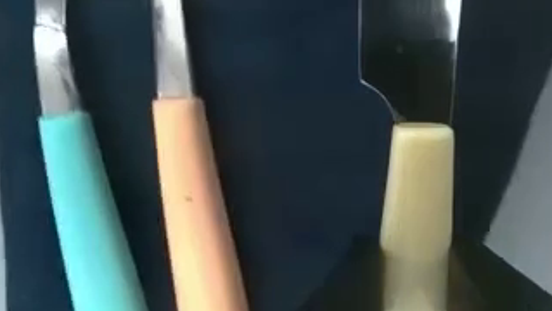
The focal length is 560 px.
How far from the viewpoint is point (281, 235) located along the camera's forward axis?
0.121 metres

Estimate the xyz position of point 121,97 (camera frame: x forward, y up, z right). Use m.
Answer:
(0.126, 0.012, -0.032)

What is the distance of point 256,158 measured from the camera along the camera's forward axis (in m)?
0.117

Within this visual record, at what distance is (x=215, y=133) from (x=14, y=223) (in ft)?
0.222

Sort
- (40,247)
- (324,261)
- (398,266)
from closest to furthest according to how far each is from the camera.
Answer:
(398,266) → (324,261) → (40,247)

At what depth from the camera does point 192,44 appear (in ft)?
0.375

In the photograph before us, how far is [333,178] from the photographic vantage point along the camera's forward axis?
0.369 feet

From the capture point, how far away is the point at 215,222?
0.122 metres

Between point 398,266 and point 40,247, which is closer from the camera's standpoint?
point 398,266

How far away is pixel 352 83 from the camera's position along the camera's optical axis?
104mm

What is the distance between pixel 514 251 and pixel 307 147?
49 millimetres

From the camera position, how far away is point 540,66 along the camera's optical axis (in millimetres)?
96

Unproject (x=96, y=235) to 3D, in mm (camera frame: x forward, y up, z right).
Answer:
(133, -18, -40)

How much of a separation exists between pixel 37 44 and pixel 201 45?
0.129 feet

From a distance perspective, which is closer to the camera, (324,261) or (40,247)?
(324,261)

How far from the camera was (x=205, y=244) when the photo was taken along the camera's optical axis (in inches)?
4.83

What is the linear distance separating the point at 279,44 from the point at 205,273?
2.05 inches

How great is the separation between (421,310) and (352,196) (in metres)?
0.026

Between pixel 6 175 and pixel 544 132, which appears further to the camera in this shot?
pixel 6 175

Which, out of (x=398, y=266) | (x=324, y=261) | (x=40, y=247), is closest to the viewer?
(x=398, y=266)

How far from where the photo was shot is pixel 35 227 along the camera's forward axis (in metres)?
0.149

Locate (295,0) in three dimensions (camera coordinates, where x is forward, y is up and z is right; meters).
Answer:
(0.104, 0.028, 0.004)

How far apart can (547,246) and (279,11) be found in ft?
0.237
